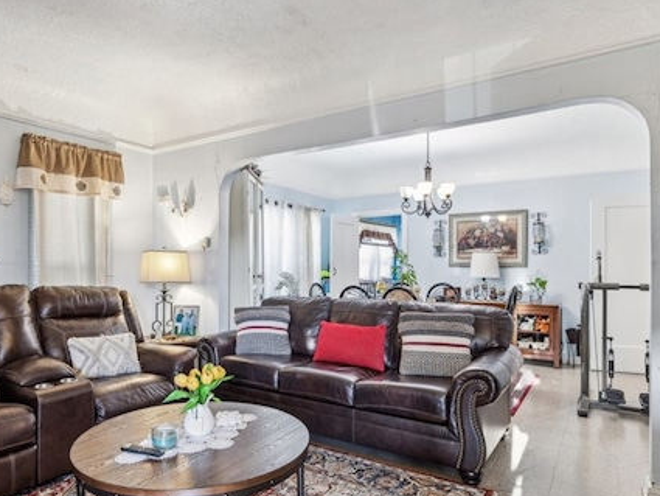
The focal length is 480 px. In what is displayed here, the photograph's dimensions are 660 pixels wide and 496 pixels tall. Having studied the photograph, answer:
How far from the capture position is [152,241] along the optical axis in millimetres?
4776

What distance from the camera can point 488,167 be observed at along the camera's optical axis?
262 inches

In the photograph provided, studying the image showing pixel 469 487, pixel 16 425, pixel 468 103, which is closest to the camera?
pixel 16 425

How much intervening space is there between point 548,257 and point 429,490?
478cm

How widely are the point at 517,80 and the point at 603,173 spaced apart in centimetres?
390

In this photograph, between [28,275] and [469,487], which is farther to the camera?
[28,275]

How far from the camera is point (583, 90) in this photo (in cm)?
304

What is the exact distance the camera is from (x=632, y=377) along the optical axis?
5.84 metres

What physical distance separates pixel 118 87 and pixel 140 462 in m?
3.29

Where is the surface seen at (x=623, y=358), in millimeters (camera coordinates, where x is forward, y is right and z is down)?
(6072, 3455, 1335)

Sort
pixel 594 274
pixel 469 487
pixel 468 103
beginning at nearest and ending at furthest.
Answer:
pixel 469 487, pixel 468 103, pixel 594 274

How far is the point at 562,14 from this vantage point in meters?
2.97

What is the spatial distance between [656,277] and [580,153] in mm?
3713

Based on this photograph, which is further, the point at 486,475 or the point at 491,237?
the point at 491,237

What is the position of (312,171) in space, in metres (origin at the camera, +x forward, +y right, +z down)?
(6.93, -0.28, -1.08)

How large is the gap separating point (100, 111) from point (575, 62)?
373cm

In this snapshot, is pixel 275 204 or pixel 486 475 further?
pixel 275 204

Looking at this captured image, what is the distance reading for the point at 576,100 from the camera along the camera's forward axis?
10.1ft

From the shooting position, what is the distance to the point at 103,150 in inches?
169

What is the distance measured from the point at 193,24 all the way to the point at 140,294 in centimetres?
264

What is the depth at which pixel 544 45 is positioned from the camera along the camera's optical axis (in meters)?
3.13

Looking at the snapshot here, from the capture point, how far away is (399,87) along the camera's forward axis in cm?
359

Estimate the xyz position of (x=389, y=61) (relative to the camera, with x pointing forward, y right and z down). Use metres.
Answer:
(3.49, 0.39, -1.29)
